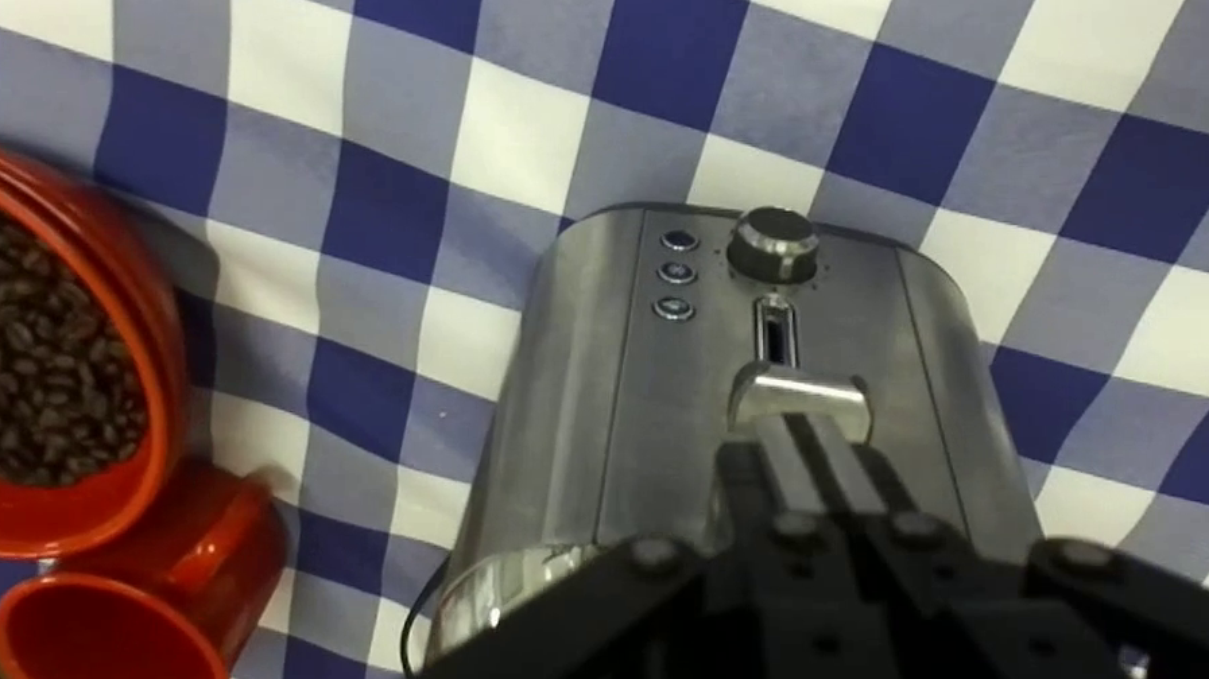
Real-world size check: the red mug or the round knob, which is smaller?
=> the round knob
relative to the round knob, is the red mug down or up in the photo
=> down
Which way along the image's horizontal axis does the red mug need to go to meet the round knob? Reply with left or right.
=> right
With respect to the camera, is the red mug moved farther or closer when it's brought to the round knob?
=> closer
